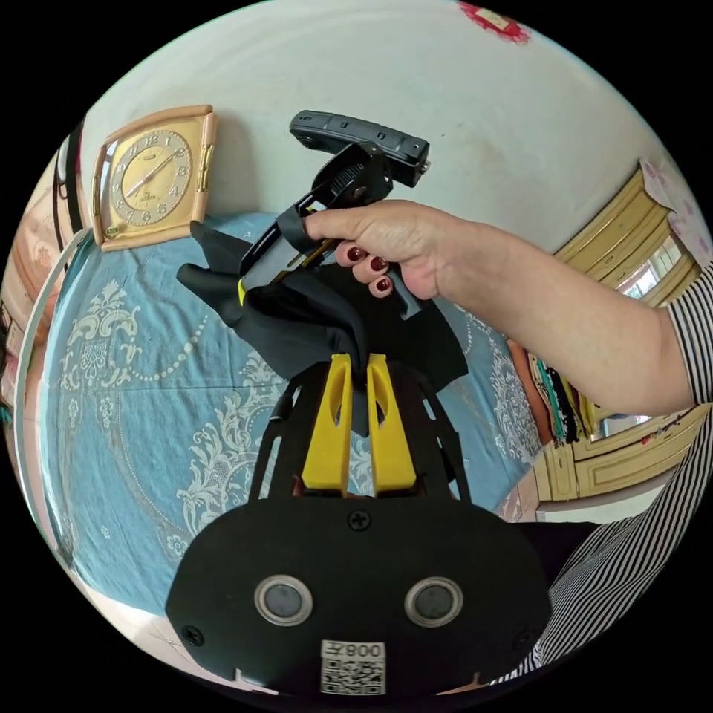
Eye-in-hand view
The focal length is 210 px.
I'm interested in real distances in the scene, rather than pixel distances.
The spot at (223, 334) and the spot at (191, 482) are 0.270 meters apart.
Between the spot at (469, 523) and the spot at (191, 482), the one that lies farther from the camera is the spot at (191, 482).
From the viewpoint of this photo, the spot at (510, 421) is 0.545 meters away.
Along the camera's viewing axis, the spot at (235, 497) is 0.250 meters out.
